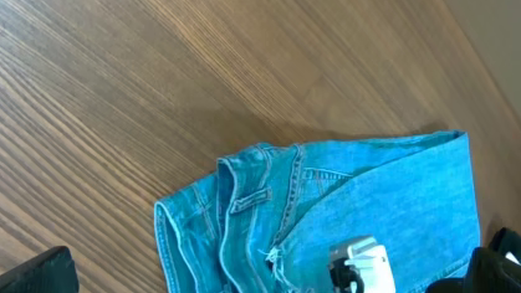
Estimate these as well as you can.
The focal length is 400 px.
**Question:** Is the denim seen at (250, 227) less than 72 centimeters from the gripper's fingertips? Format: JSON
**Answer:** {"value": true}

